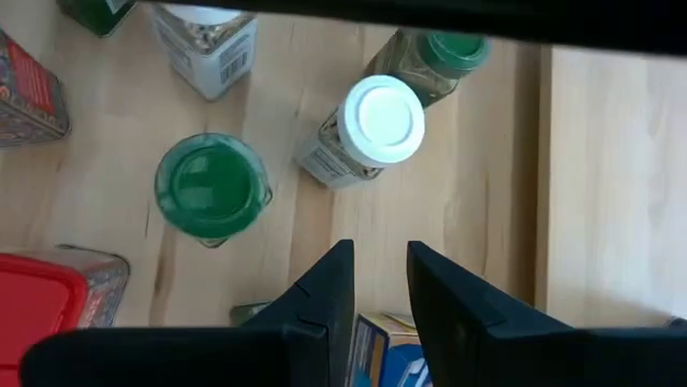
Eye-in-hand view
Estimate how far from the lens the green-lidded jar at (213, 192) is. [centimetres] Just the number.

14.2

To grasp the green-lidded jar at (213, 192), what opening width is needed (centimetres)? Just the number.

4.4

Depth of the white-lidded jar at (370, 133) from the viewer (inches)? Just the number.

6.7

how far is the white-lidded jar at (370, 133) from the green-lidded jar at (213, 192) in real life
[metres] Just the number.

0.077

